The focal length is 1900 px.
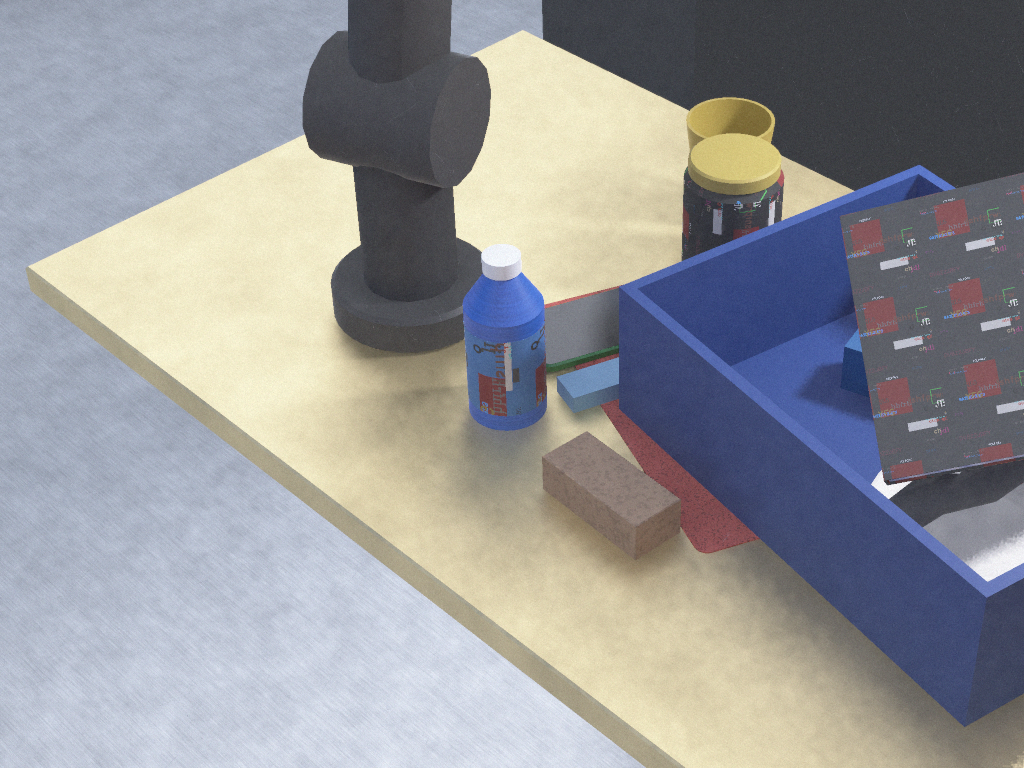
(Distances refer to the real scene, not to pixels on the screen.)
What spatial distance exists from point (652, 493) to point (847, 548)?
0.527ft

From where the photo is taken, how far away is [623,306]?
145.2 centimetres

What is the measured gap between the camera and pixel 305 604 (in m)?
2.689

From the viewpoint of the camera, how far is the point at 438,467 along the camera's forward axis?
1475mm

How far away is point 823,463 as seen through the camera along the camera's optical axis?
1.286 metres

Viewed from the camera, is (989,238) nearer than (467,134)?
Yes

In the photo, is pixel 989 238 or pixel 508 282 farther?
pixel 508 282

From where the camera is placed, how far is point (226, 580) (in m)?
2.732

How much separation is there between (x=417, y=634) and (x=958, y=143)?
105.2cm

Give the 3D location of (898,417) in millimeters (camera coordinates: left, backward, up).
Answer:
(-271, -1333, -23)

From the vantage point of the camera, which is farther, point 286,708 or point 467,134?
point 286,708

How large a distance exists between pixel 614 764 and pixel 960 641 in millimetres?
1276

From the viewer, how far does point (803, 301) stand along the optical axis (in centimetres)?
156.1

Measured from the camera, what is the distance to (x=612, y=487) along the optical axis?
4.591 feet

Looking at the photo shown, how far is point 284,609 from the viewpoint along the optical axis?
268.3 cm

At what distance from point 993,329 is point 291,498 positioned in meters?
1.690

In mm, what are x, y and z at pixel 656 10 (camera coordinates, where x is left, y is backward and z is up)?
(-272, -3579, 702)
